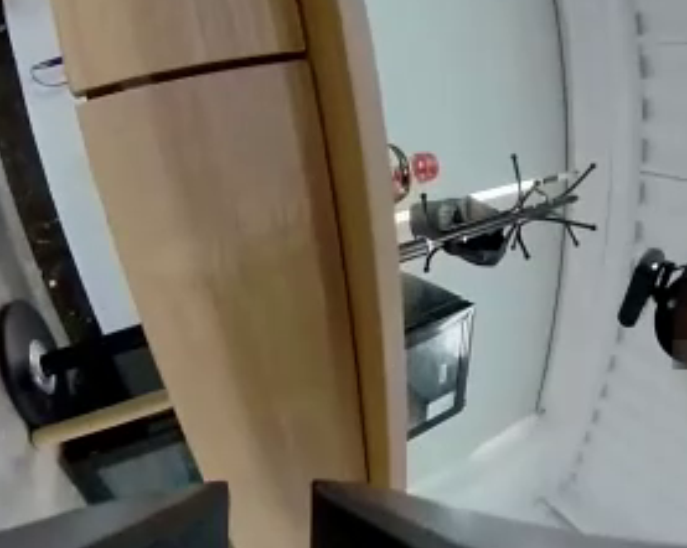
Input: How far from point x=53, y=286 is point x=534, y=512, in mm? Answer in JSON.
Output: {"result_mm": 4095}
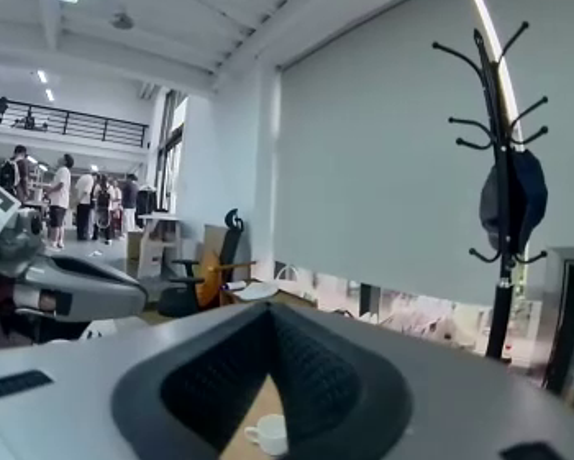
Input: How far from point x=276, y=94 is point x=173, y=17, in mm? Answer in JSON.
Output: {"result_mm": 1289}
